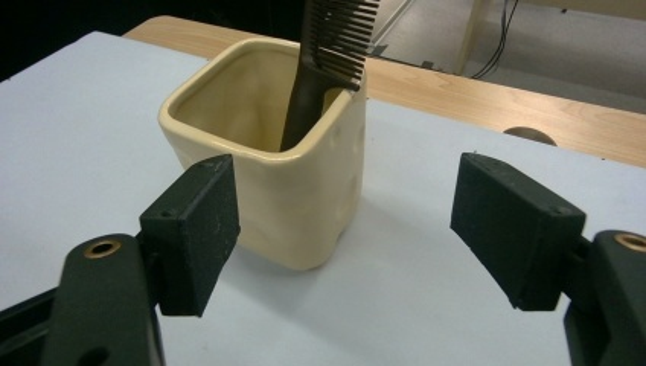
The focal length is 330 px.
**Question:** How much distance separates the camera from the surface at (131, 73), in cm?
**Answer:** 37.8 cm

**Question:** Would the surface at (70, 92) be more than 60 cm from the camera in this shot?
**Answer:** No

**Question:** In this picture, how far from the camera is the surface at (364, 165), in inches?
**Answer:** 10.7 in

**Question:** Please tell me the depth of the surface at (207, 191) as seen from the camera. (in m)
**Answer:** 0.082 m

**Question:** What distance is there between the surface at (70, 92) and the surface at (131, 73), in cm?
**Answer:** 6.5 cm

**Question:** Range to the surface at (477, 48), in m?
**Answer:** 1.547 m

